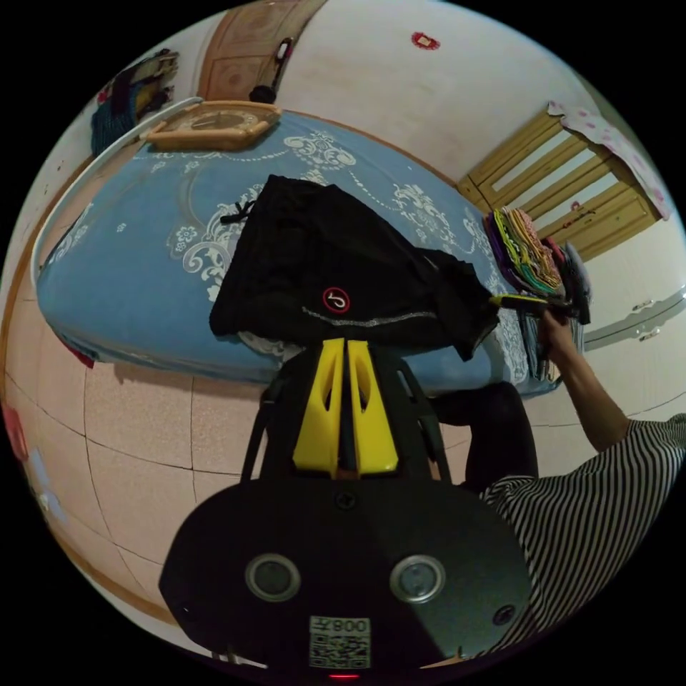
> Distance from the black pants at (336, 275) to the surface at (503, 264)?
77.3 cm
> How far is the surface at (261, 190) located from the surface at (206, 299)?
25.8 cm
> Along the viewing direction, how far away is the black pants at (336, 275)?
29.9 cm
